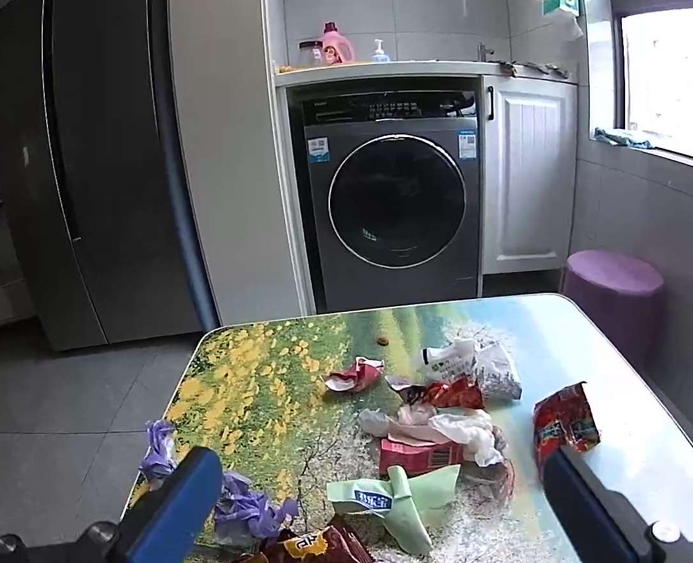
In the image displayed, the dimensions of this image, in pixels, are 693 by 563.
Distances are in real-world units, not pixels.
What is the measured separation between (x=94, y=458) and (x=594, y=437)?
130.5 cm

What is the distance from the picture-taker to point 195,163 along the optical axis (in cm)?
121.0

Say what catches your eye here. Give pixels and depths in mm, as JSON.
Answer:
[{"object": "table", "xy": [632, 428], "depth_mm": 307}, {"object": "pale green wrapper", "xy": [401, 496], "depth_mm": 257}, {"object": "brown chip bag", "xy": [299, 552], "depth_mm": 227}, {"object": "red snack wrapper", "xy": [567, 428], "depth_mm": 290}]

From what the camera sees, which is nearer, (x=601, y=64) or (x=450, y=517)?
(x=450, y=517)

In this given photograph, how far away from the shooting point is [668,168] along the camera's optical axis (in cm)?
82.5

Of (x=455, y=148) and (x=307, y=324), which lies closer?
(x=307, y=324)

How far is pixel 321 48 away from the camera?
5.008 feet

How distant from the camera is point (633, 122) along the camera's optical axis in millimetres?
1124

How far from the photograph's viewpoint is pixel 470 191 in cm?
134.8

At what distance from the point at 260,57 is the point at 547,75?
1.006 meters

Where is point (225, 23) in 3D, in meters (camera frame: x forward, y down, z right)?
(1.024, -0.839, -0.403)

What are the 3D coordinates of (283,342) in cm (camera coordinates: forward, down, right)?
(55.0, 8.6, -9.0)

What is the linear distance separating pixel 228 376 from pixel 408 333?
24.9 centimetres

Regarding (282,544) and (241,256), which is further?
(241,256)

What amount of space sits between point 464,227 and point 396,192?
0.945 feet

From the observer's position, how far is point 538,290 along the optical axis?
157.3cm

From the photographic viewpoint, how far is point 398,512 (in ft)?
0.822

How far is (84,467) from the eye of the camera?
0.937m
